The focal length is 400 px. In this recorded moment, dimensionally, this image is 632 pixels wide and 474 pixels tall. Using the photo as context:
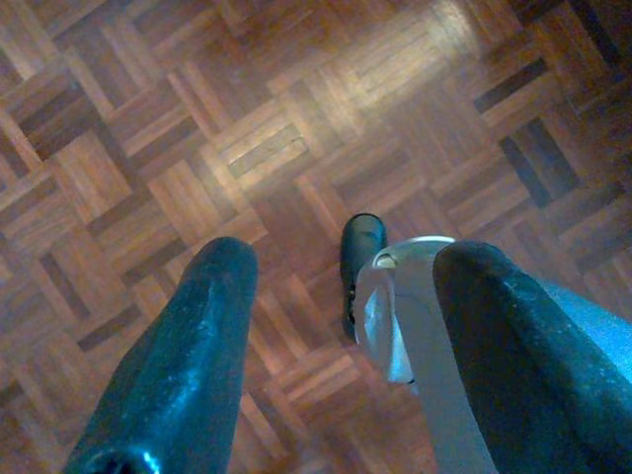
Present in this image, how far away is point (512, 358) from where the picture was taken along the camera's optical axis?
0.218ft

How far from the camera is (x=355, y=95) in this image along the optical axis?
0.632 meters

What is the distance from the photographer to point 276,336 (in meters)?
0.661

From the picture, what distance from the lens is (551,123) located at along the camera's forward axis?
2.060ft

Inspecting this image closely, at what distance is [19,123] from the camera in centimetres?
65.3

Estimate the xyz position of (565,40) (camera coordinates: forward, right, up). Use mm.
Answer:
(620, 398, 312)

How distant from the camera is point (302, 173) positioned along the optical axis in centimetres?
64.2

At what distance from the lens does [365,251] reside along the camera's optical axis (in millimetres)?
601

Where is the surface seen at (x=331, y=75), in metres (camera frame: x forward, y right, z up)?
(0.631, 0.026, 0.258)

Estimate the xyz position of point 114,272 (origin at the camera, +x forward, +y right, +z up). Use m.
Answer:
(0.666, -0.337, -0.058)

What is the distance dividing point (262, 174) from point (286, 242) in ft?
0.386

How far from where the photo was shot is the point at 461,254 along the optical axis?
9.1 cm

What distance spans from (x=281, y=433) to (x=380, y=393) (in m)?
0.180

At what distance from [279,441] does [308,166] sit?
1.522 ft

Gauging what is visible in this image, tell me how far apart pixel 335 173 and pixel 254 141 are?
0.461 ft

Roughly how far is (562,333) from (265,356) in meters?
0.641

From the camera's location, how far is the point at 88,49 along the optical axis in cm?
64.2

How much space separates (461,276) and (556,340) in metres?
0.030
